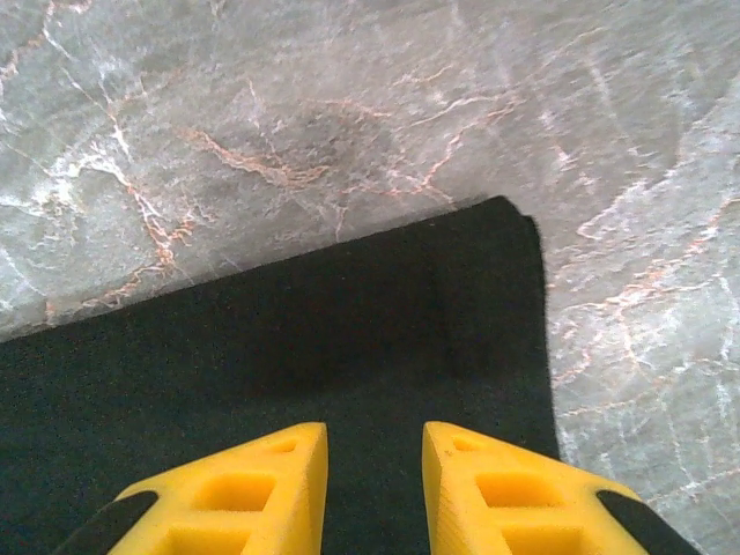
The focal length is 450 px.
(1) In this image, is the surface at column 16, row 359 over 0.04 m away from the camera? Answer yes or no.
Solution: Yes
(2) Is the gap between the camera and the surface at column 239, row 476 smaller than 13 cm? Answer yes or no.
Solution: Yes
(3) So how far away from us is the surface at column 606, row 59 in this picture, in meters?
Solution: The surface at column 606, row 59 sits about 0.104 m away.
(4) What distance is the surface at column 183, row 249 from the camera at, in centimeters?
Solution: 10.3 cm, roughly.
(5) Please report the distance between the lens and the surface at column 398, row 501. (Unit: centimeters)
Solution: Depth: 12.3 cm.
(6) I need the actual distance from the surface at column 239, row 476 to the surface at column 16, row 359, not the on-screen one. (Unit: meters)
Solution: They're about 0.071 m apart.
